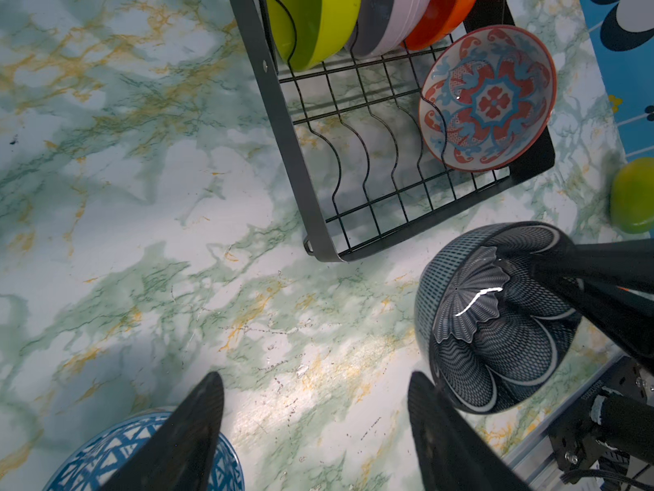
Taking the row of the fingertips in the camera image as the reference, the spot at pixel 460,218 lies above it.
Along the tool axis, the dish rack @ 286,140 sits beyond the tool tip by 16.7 cm.
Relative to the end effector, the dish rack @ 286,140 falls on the left.
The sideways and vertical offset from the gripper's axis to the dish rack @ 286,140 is 1.9 cm left and 4.9 cm up.
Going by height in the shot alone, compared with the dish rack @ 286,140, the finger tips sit lower.
